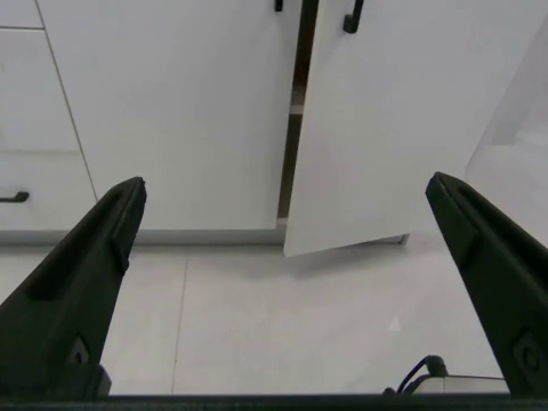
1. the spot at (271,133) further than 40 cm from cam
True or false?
True.
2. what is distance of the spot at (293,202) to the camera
80.3 cm or so.
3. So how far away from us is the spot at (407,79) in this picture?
Approximately 65.1 cm.
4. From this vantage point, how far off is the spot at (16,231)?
The depth is 84.4 cm.
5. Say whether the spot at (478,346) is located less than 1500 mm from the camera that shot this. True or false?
True.
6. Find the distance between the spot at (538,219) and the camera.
About 117.2 cm.
